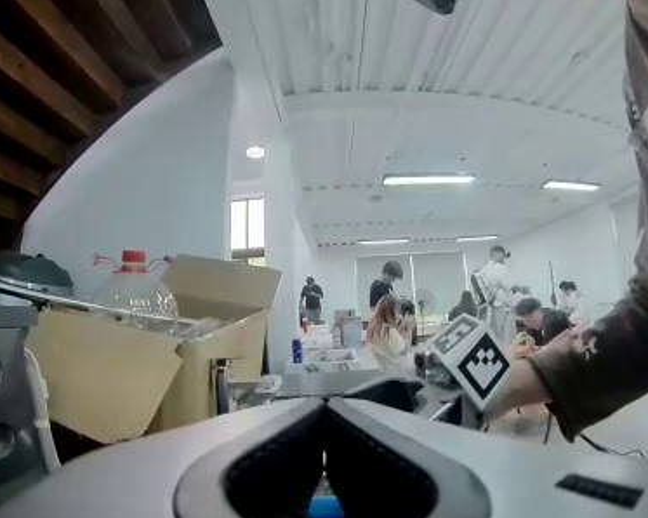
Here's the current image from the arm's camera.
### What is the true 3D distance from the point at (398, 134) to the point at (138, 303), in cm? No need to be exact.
284 cm

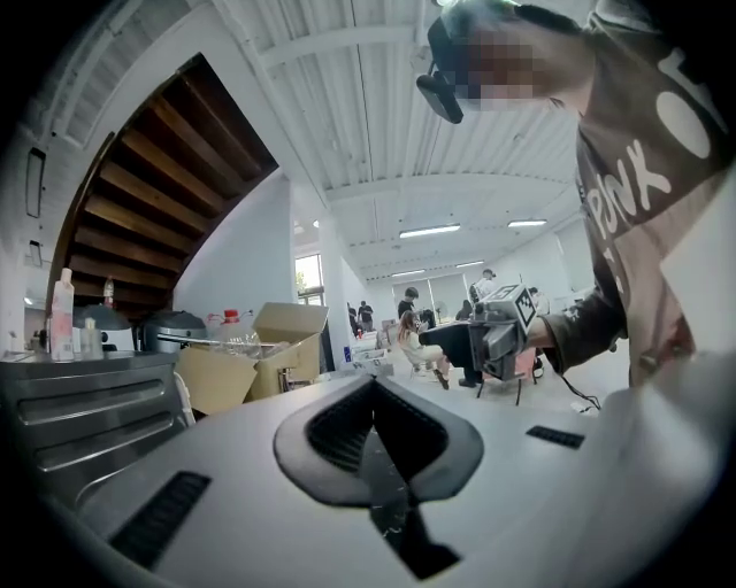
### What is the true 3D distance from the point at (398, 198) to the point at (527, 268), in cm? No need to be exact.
457 cm

